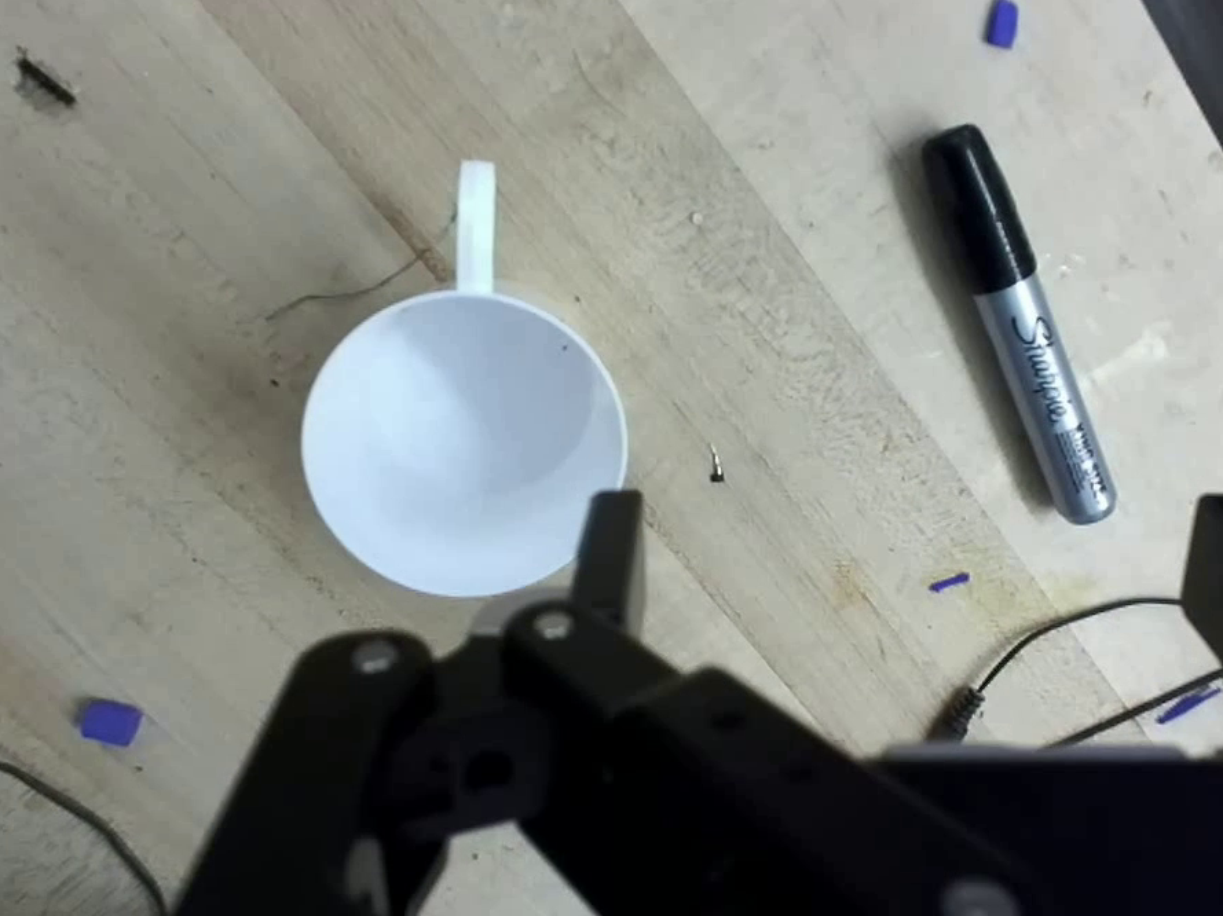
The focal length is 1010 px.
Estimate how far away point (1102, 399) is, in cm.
35.1
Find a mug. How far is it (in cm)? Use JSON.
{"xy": [464, 422], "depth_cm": 30.6}
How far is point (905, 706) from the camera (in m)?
0.365
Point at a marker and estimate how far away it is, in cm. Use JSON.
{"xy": [971, 195], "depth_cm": 30.6}
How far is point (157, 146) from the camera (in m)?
0.281
